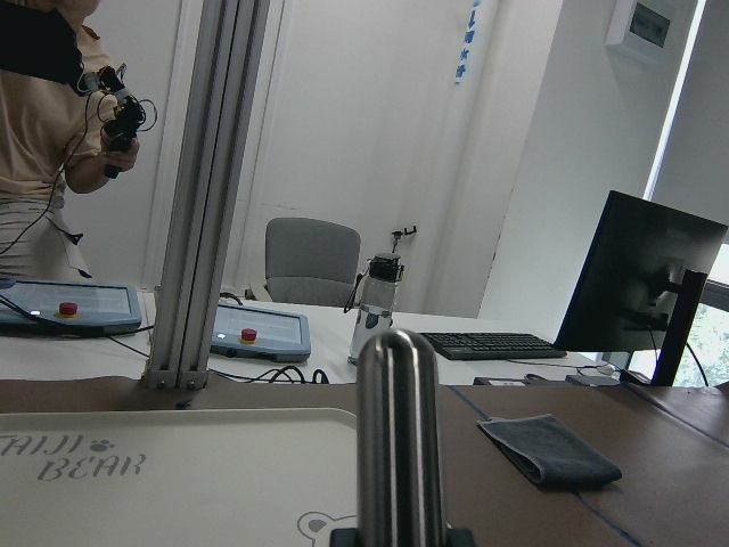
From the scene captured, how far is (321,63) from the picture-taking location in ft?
8.568

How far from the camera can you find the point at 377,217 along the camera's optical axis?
295.7 cm

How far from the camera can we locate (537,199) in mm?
2456

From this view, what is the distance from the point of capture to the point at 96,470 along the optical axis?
0.439 meters

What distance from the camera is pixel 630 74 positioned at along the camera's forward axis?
2.494 m

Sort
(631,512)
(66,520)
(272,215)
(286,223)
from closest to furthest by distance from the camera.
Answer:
1. (66,520)
2. (631,512)
3. (286,223)
4. (272,215)

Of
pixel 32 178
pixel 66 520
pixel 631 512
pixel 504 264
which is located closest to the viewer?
pixel 66 520

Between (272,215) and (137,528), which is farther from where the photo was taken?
(272,215)

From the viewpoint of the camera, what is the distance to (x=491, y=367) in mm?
1265

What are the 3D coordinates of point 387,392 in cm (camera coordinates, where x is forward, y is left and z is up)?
(12.3, -0.5, -2.7)

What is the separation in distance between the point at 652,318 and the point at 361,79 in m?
2.014

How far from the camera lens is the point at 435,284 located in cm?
278.0

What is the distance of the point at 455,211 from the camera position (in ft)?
8.859

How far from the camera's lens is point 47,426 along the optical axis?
47.8 centimetres

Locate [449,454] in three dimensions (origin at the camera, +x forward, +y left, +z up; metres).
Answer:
(0.601, -0.095, -0.201)

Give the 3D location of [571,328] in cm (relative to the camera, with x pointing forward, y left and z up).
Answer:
(102.1, -39.7, -10.0)

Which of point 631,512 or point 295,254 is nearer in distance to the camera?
point 631,512

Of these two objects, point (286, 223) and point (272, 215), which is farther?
point (272, 215)

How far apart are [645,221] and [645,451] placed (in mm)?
498

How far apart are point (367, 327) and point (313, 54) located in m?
1.934

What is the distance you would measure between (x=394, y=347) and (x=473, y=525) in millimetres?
424

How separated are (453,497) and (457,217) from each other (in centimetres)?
225.3

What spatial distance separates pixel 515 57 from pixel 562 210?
0.741 metres
